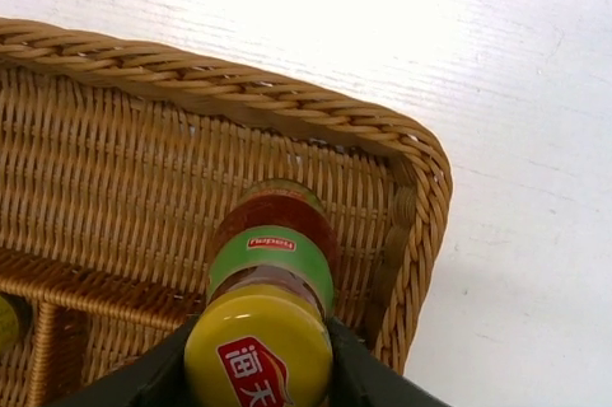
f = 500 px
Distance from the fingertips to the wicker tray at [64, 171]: 207 mm.
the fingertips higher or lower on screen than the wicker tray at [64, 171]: Lower.
